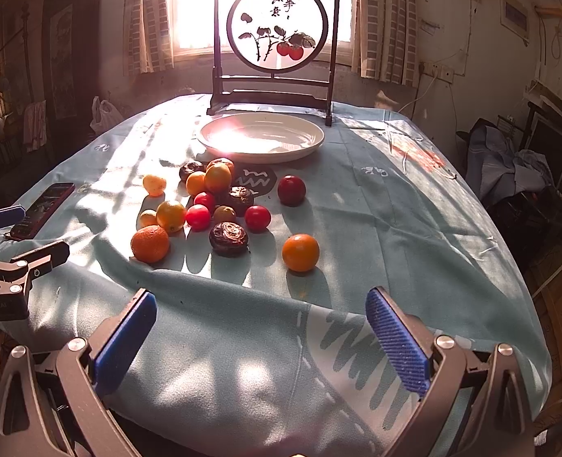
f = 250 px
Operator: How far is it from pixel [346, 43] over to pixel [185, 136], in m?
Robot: 1.060 m.
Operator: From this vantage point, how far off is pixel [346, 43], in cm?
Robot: 101.6 cm.
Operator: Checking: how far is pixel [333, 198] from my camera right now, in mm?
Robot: 361 mm.
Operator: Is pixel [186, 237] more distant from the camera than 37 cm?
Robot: No.
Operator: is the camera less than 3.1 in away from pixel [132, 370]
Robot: No.
